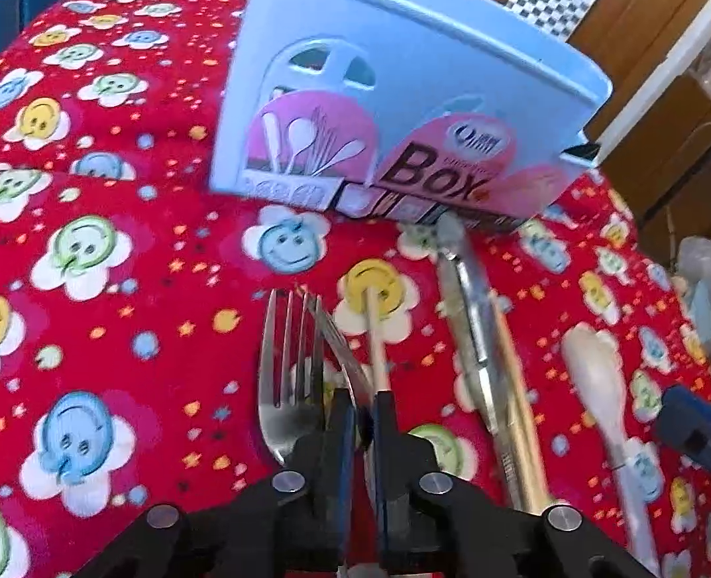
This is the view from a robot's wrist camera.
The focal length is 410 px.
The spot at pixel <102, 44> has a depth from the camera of 0.210 metres.
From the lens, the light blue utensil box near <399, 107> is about 0.143 metres away.
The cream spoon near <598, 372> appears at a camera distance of 0.184 metres.
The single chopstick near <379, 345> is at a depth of 0.156 metres.
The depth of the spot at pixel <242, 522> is 0.065 metres.
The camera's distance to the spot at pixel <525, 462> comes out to 0.144 metres.
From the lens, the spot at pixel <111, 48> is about 0.209 metres away.
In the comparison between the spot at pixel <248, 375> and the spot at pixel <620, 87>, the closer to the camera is the spot at pixel <248, 375>.
